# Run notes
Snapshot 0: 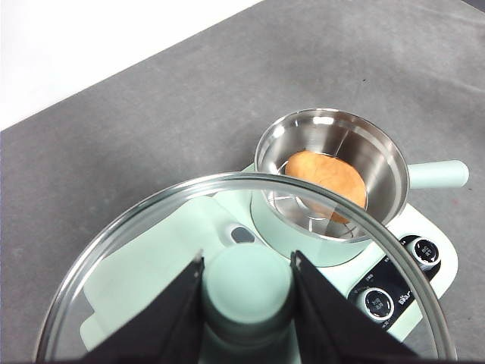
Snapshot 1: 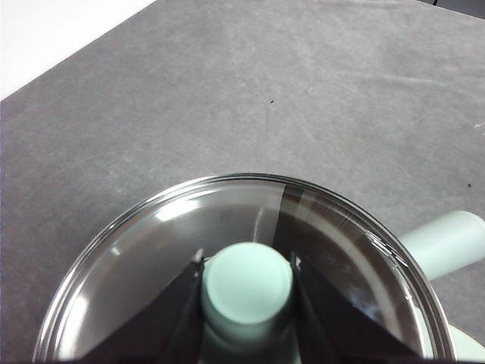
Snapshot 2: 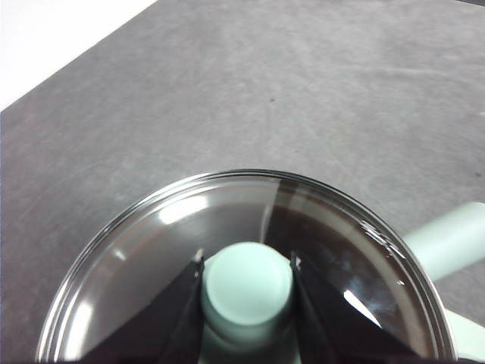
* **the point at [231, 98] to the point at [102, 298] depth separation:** 28.4 centimeters
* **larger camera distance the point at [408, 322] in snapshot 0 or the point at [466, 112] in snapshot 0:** the point at [466, 112] in snapshot 0
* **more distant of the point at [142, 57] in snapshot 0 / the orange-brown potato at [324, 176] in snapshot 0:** the point at [142, 57] in snapshot 0
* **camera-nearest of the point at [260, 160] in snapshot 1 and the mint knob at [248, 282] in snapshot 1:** the mint knob at [248, 282] in snapshot 1
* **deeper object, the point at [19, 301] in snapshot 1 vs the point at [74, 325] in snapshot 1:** the point at [19, 301] in snapshot 1
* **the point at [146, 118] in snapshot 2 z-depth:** 41.7 centimeters
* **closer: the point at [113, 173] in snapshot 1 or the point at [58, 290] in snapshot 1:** the point at [58, 290] in snapshot 1
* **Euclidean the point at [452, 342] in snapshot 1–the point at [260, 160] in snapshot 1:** 27.4 centimeters
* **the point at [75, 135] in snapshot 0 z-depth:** 52.6 centimeters
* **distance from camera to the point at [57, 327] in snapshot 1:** 14.1 centimeters
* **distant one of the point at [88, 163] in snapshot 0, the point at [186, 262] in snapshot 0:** the point at [88, 163] in snapshot 0
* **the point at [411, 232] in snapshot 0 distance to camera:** 40.6 centimeters
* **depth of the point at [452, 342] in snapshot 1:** 13.4 centimeters
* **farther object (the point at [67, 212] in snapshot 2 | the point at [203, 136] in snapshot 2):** the point at [203, 136] in snapshot 2
